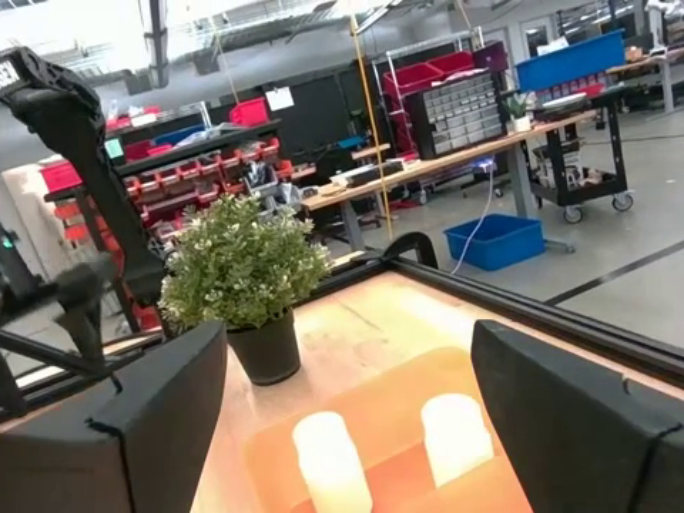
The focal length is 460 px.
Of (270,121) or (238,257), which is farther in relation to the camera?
(270,121)

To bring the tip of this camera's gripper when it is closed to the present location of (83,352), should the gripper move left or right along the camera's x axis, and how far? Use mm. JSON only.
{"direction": "left", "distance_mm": 217}

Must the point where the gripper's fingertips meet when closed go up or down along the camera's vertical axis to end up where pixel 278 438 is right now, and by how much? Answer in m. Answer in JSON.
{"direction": "down", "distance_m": 0.117}

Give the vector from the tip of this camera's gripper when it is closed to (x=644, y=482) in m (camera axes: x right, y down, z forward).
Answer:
(0.038, 0.010, -0.048)

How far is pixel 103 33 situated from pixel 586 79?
4045 mm

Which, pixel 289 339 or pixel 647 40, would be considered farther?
pixel 647 40

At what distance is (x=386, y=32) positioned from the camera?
15.592 ft

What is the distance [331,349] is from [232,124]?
6.717 ft

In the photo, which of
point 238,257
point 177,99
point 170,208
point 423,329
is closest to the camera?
point 238,257

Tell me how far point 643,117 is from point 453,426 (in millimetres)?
6673

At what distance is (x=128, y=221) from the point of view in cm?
61.6

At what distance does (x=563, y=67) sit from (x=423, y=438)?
10.743ft

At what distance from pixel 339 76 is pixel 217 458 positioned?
456.2cm

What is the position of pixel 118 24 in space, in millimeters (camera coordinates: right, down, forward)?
(-2090, -2172, 4115)

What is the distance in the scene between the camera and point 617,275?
2.481 meters

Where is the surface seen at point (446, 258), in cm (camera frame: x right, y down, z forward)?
(72.3, 1.5, 330.6)

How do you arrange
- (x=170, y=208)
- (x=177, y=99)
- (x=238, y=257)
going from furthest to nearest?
(x=177, y=99) > (x=170, y=208) > (x=238, y=257)

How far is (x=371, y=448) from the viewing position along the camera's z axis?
0.373m

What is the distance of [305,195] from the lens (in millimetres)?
2624

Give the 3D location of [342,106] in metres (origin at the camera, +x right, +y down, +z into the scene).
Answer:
(-0.003, -1.491, 4.586)

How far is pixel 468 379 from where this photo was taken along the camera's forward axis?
1.251 ft

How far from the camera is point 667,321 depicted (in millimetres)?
2002

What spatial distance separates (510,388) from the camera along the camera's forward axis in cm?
9.1

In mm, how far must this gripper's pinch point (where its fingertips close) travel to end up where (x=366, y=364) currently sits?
432

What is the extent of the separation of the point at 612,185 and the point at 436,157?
1.436 m

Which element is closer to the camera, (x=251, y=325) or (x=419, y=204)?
(x=251, y=325)

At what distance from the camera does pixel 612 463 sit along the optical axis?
6.7cm
